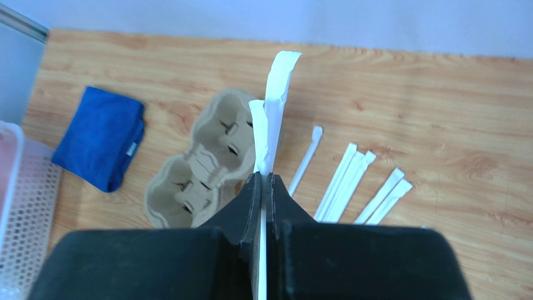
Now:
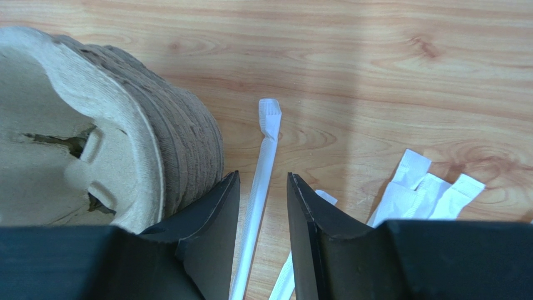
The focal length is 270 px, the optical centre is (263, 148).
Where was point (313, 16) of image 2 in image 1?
[318, 91]
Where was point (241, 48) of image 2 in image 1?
[289, 101]
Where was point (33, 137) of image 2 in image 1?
[220, 121]
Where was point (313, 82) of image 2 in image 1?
[317, 116]
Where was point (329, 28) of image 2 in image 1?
[324, 96]
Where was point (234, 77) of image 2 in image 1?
[285, 111]
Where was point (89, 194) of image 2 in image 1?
[228, 146]
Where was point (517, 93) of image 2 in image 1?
[389, 124]
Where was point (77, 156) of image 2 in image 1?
[226, 132]
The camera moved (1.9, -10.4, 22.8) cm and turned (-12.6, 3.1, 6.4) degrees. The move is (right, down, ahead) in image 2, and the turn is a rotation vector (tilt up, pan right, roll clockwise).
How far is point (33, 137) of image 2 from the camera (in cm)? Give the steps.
Match in image 1: (220, 121)
Lens distortion: small
With the camera's turn undone = (220, 121) rotated by (12.6, -3.1, -6.4) degrees = (196, 64)
Parallax in x = 196 - 33 = 163 px
Pixels from centre = 196 - 263 = -67 px
Depth = (focal length * move right - pixels from centre * move ahead) / parallax = (270 * 1.9 - (-67) * 22.8) / 163 = (513 - (-1527.6)) / 163 = 2040.6 / 163 = 12.5 cm
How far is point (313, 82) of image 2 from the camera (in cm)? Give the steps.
Match in image 1: (317, 116)
Lens distortion: small
With the camera's turn undone = (317, 116) rotated by (12.6, -3.1, -6.4) degrees = (297, 48)
Parallax in y = 48 - 82 = -34 px
Pixels from centre = 48 - 148 = -100 px
Depth = (focal length * move down - pixels from centre * move ahead) / parallax = (270 * (-10.4) - (-100) * 22.8) / (-34) = (-2808 - (-2280)) / (-34) = -528 / (-34) = 15.5 cm
